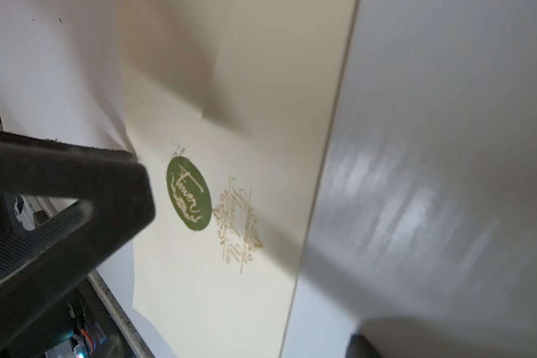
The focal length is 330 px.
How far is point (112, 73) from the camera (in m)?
0.16
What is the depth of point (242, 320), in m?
0.14
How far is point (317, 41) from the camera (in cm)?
8.0
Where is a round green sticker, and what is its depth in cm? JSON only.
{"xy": [188, 189], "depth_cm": 14.0}
